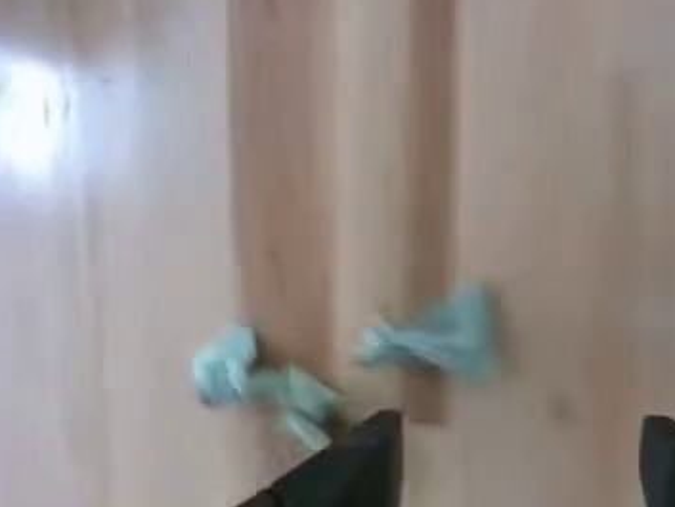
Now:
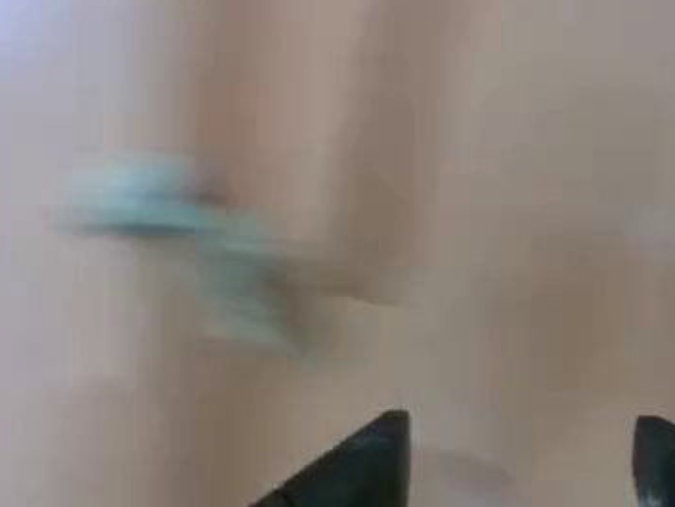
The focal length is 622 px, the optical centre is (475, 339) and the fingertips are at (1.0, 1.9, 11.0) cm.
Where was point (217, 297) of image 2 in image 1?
[292, 442]
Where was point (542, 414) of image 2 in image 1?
[602, 506]
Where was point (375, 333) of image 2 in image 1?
[434, 455]
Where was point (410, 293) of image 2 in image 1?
[460, 413]
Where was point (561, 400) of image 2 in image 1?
[618, 491]
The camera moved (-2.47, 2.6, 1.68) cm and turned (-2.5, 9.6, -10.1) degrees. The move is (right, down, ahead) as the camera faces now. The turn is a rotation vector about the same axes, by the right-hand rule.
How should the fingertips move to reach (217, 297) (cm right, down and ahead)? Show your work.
Same point in image 1: (292, 442)
Lens distortion: small
With the camera's turn undone = (292, 442) rotated by (2.5, -9.6, 10.1) degrees = (159, 375)
Disparity in y = 375 - 297 = 78 px
Pixels from centre = 375 - 339 = 36 px
Depth = (focal length * move down - pixels from centre * move ahead) / disparity = (622 * 2.6 - 36 * 1.68) / 78 = (1617.2 - 60.48) / 78 = 1556.72 / 78 = 20.0 cm
Right of the camera = (x - centre x) * depth / focal length = (217 - 475) * 20.0 / 622 = -8.3 cm
Down from the camera = (y - centre y) * depth / focal length = (297 - 339) * 20.0 / 622 = -1.4 cm
From the fingertips = (right, down, depth) - fingertips = (-8.3, -1.4, 20.0) - (1.0, 1.9, 11.0) = (-9.3, -3.3, 9.0) cm
Between the fingers? no
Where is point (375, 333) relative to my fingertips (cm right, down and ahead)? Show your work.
Same point in image 1: (434, 455)
Lens distortion: small
With the camera's turn undone = (434, 455) rotated by (2.5, -9.6, 10.1) degrees = (310, 412)
Disparity in y = 412 - 333 = 79 px
Pixels from centre = 412 - 339 = 73 px
Depth = (focal length * move down - pixels from centre * move ahead) / disparity = (622 * 2.6 - 73 * 1.68) / 79 = (1617.2 - 122.64) / 79 = 1494.56 / 79 = 18.9 cm
Right of the camera = (x - centre x) * depth / focal length = (375 - 475) * 18.9 / 622 = -3.0 cm
Down from the camera = (y - centre y) * depth / focal length = (333 - 339) * 18.9 / 622 = -0.2 cm
From the fingertips = (right, down, depth) - fingertips = (-3.0, -0.2, 18.9) - (1.0, 1.9, 11.0) = (-4.0, -2.1, 7.9) cm
Between the fingers? no
